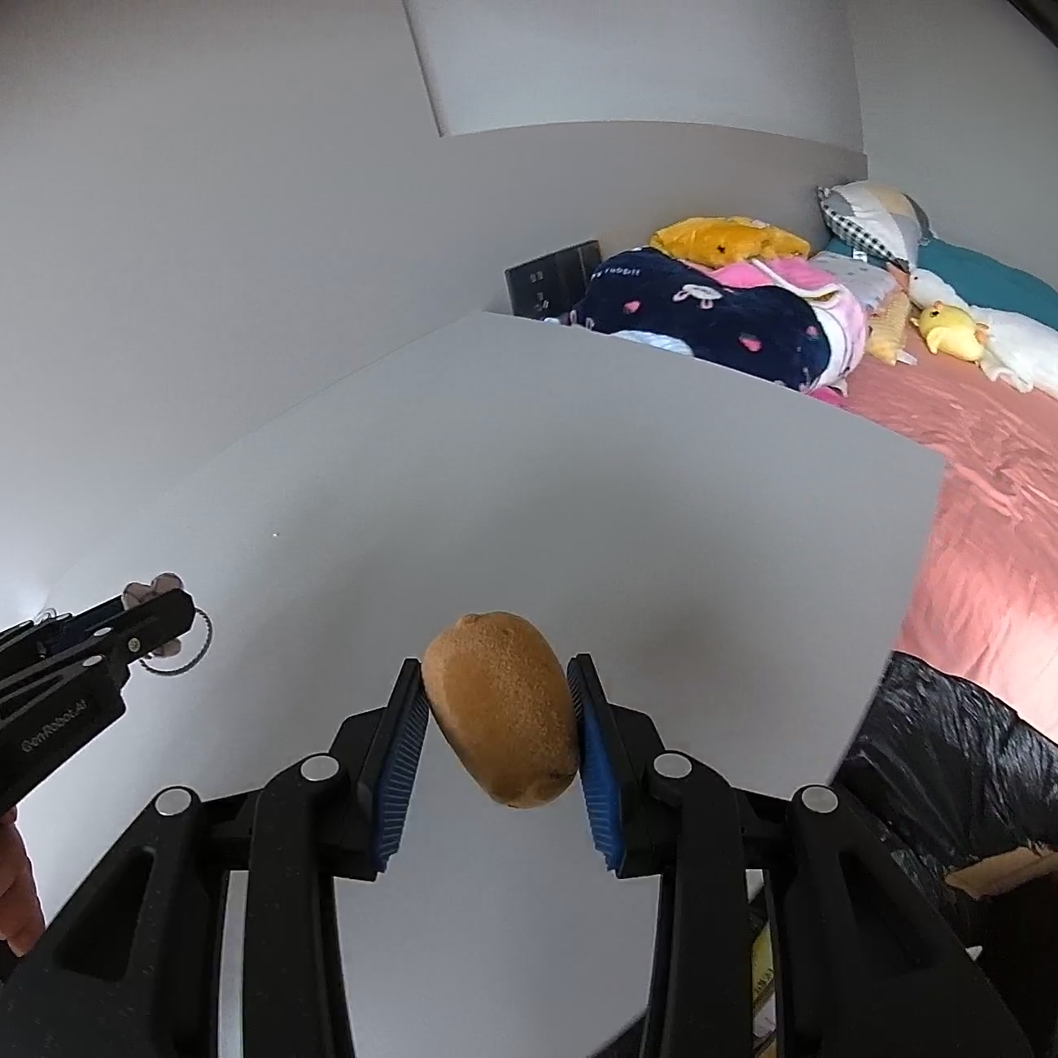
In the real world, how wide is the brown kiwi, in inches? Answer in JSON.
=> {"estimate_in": 1.1}
